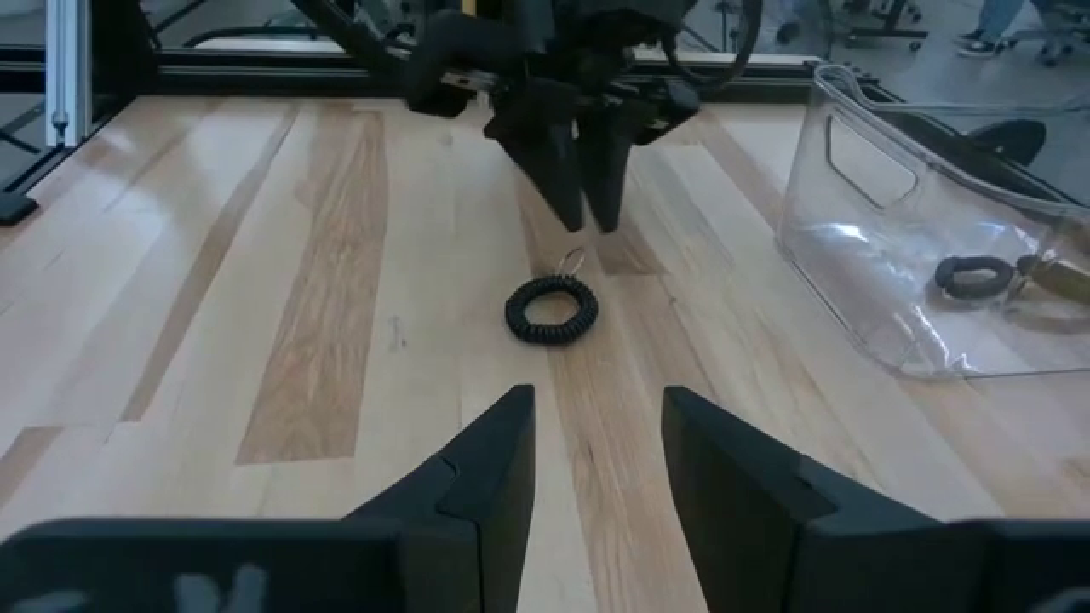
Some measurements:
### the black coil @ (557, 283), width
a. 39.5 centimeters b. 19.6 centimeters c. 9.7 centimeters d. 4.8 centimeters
d

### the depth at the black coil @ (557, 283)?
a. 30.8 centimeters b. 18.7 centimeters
a

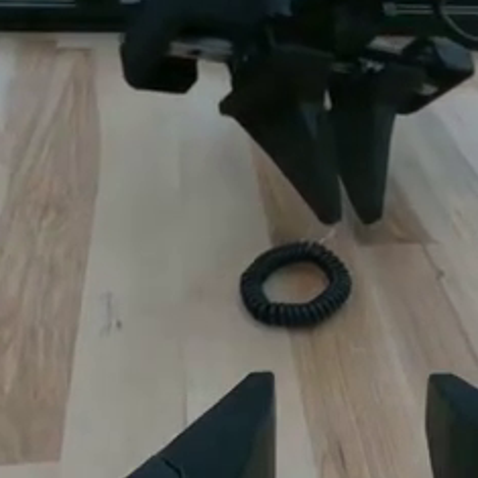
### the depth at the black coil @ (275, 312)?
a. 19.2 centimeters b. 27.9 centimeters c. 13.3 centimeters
b

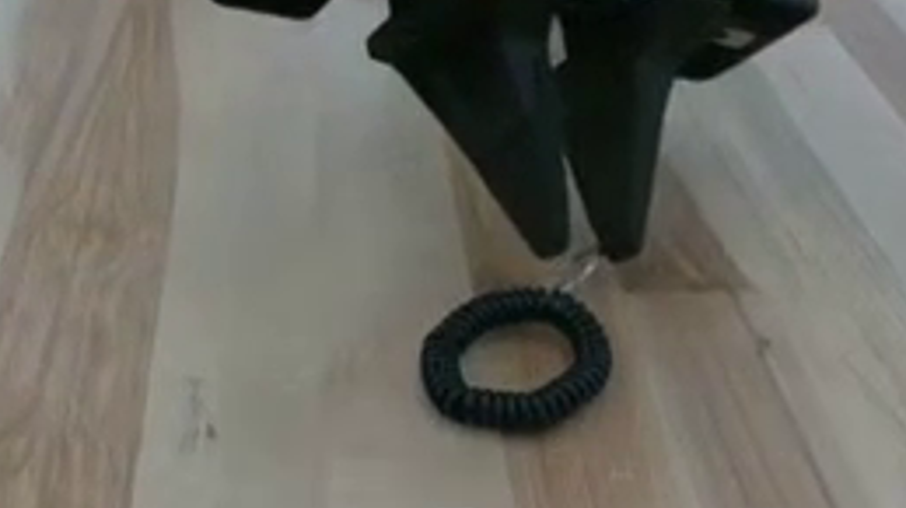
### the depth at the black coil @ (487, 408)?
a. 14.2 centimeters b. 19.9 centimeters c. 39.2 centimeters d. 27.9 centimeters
d

